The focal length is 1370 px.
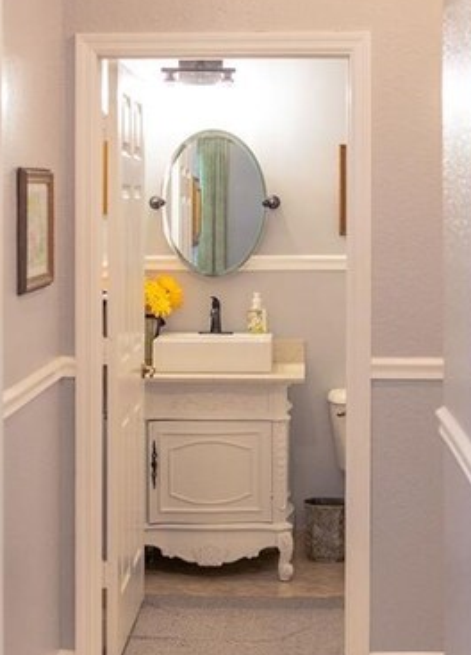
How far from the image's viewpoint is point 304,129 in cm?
626

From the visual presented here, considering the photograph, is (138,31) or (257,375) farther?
(257,375)

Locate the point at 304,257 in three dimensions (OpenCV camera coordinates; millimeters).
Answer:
(313, -319, 6250)

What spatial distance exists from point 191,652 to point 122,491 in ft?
1.99

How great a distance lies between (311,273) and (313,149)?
57cm

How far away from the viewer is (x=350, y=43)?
424 centimetres

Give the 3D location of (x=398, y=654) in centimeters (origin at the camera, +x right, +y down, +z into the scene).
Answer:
(51, 102, 440)

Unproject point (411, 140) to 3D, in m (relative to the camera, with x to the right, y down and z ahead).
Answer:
(0.55, -0.59, 4.27)

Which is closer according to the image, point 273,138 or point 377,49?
point 377,49

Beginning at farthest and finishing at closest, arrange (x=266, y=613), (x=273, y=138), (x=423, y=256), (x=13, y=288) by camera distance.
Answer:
(x=273, y=138)
(x=266, y=613)
(x=423, y=256)
(x=13, y=288)

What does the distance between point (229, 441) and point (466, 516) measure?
2855 millimetres

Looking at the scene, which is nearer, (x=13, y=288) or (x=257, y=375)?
(x=13, y=288)

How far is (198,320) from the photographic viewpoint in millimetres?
6264

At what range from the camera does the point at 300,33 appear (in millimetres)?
4238

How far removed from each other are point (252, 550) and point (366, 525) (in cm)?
139

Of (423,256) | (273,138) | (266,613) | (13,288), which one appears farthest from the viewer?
(273,138)

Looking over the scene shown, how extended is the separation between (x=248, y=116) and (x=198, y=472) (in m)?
1.69

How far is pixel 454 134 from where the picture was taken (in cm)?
296

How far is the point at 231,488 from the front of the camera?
18.5 ft

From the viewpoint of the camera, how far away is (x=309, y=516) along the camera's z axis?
19.5 ft

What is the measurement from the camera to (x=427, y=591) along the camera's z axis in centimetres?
438

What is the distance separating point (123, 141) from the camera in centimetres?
470

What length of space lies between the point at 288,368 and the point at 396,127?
180cm
